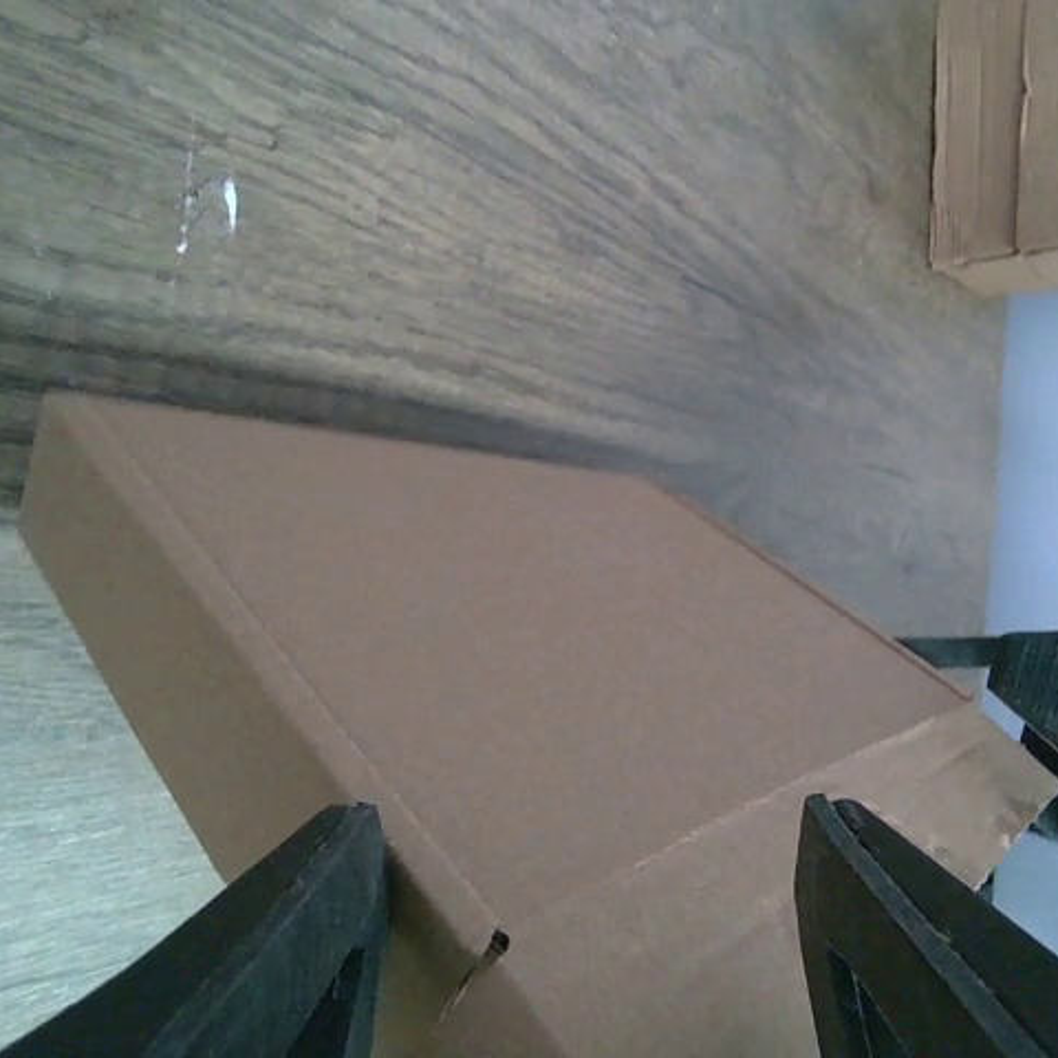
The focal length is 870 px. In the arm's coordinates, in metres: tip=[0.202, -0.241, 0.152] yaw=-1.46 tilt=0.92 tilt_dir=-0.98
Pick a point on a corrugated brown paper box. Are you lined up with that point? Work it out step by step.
Corrugated brown paper box: pixel (587, 706)
Where the gripper would land if it went straight down: (494, 816)
Error right in the image ≈ 0.037 m
Error up in the image ≈ 0.004 m
Image right, in the arm's axes = (cos(yaw), sin(yaw)) = (cos(-1.46), sin(-1.46)) = (0.111, -0.994)
Image up, in the arm's axes = (-sin(yaw), cos(yaw)) = (0.994, 0.111)
Move = error right * image right + error up * image up = 0.037 * (0.111, -0.994) + 0.004 * (0.994, 0.111) = (0.008, -0.036) m
New position = tip + move = (0.202, -0.241) + (0.008, -0.036) = (0.210, -0.277) m
Distance to move = sqrt(0.008^2 + (-0.036)^2) = 0.037 m
Lined up (within 0.02 m)? 0.037 >= 0.02, so no
